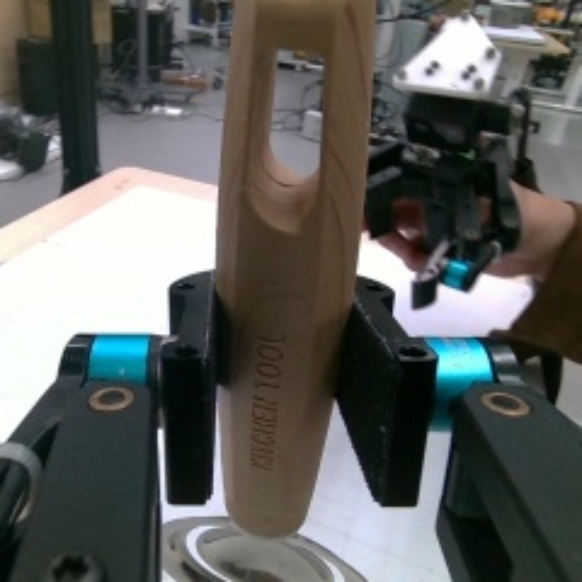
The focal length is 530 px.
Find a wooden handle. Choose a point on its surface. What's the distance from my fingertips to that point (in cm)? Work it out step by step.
Where the fingertips would meet: pixel (270, 325), depth ≈ 11.4 cm
Wooden handle: pixel (287, 214), depth ≈ 8.5 cm
Ahead = object depth − fingertip depth = 8.5 − 11.4 = -2.9 cm
Right of the fingertips ≈ 0.0 cm
Down from the fingertips ≈ -2.0 cm
Distance = √(ahead² + right² + down²) = √((-2.9)² + 0.0² + (-2.0)²) = 3.5 cm
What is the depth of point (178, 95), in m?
3.771
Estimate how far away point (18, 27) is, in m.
3.078
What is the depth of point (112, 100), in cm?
353.1
